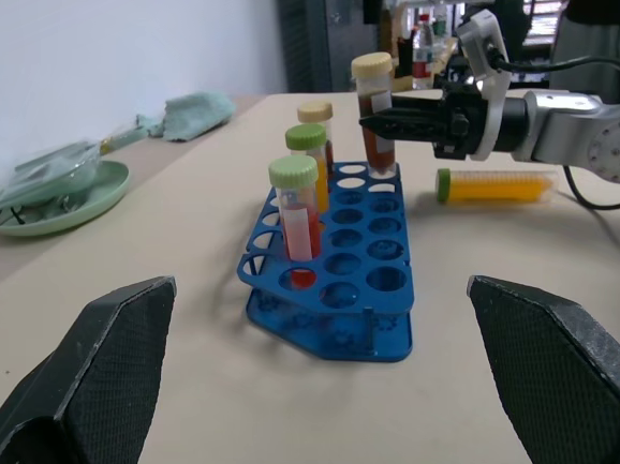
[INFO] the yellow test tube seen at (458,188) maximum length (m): 0.116
